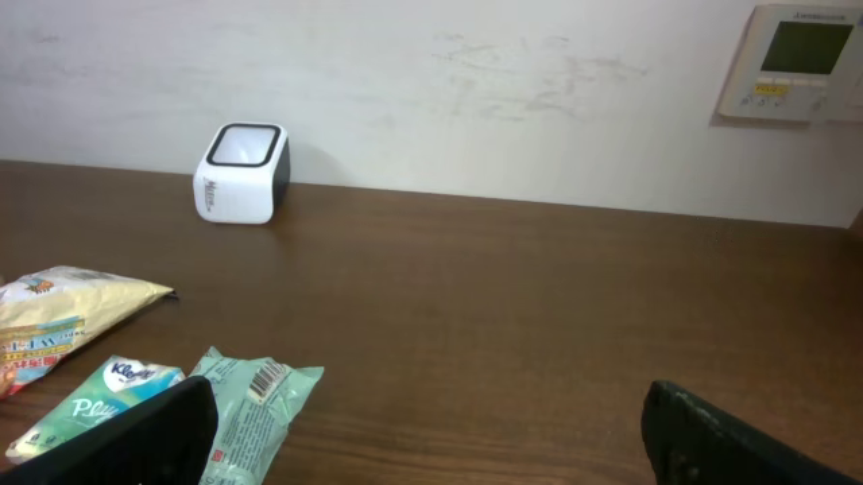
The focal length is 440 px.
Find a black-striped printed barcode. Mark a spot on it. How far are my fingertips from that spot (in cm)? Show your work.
Where the fingertips would meet: at (426, 401), depth ≈ 9.5 cm
Black-striped printed barcode: at (267, 377), depth ≈ 26.6 cm
Ahead = object depth − fingertip depth = 26.6 − 9.5 = 17.1 cm
Right of the fingertips ≈ -9.7 cm
Down from the fingertips ≈ 4.9 cm
Straight-line distance = √(ahead² + right² + down²) = √(17.1² + (-9.7)² + 4.9²) = 20.3 cm
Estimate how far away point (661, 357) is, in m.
0.36
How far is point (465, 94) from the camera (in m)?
0.57
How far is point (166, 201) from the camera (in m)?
0.56
